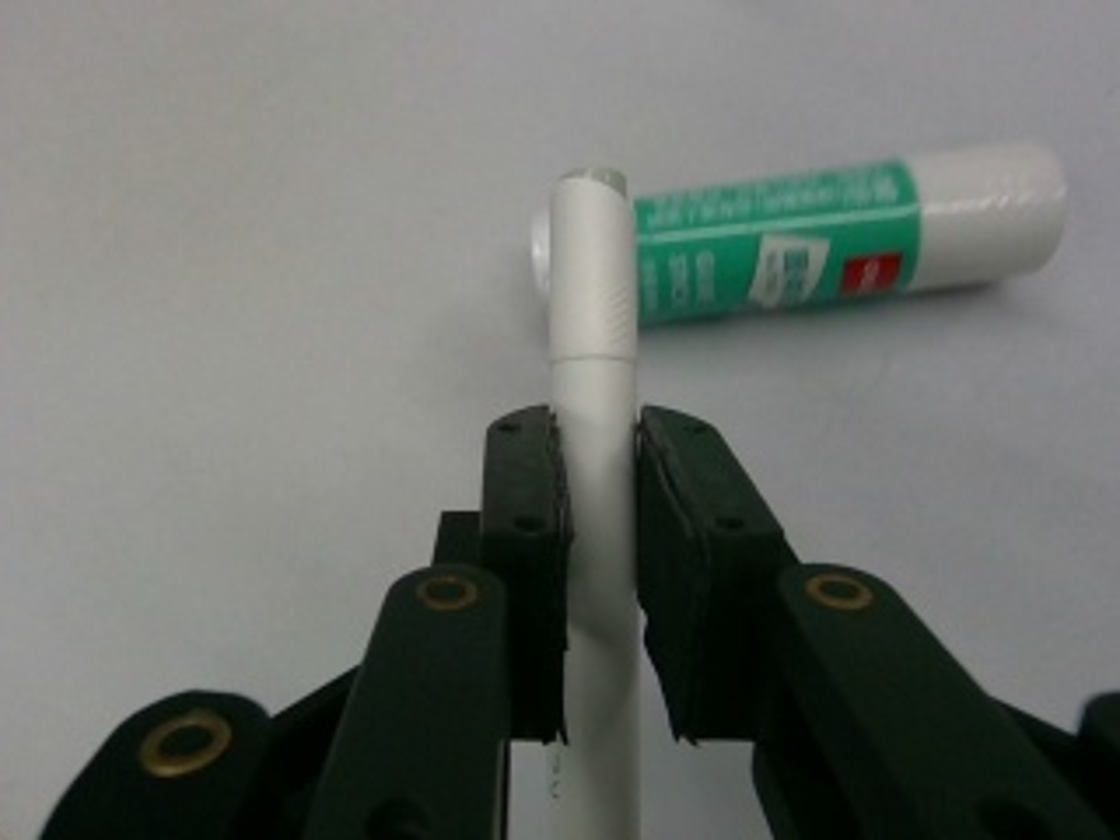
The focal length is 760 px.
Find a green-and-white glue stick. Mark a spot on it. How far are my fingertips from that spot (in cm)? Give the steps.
Where the fingertips would meet: pixel (587, 463), depth: about 11.2 cm
Green-and-white glue stick: pixel (922, 222), depth: about 13.8 cm
Forward = object depth - fingertip depth = 13.8 - 11.2 = 2.6 cm
Right of the fingertips: about 6.3 cm
Down from the fingertips: about -4.2 cm
Straight-line distance = sqrt(forward^2 + right^2 + down^2) = sqrt(2.6^2 + 6.3^2 + (-4.2)^2) = 8.0 cm
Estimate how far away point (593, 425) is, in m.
0.097
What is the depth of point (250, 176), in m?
0.189
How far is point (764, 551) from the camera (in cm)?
7.4
